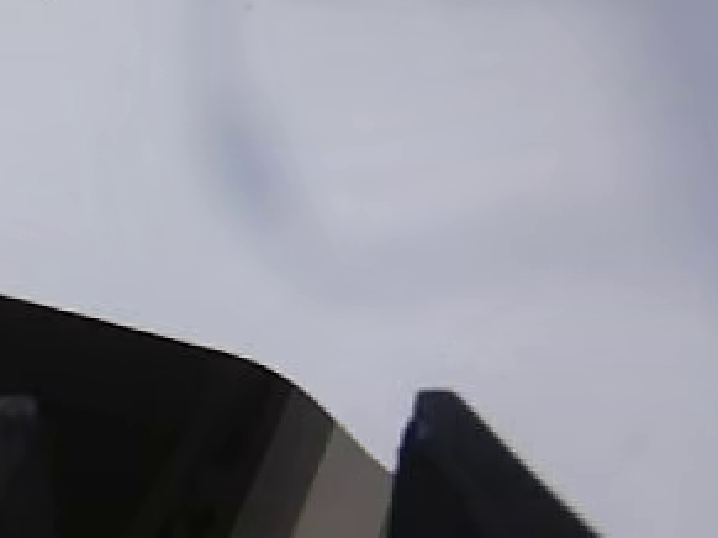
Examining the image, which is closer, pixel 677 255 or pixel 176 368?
pixel 677 255

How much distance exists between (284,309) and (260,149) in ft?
0.14

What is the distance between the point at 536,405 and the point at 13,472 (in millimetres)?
230

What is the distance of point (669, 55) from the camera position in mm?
294

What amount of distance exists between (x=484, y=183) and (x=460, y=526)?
0.21m

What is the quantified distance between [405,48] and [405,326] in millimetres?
71

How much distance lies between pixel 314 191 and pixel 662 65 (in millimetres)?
89

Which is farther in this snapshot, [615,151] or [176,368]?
[176,368]

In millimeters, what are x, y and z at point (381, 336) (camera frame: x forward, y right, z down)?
(316, 6, 17)

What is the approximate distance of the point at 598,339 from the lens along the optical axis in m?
0.31

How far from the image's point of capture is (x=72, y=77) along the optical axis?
0.31 meters

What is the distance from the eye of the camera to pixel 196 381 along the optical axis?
0.54 meters

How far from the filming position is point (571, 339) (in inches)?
12.28

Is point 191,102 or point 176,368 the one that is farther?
point 176,368

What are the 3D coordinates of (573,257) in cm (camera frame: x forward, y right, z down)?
(30.7, 5.2, -0.3)

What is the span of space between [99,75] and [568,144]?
0.391 feet

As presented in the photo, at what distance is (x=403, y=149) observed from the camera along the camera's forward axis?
0.30 meters

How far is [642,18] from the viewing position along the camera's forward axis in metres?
0.29

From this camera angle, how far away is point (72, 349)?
0.53 metres

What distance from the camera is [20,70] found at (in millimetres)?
307

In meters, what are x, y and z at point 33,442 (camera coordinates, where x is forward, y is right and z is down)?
(0.107, -0.029, 0.015)
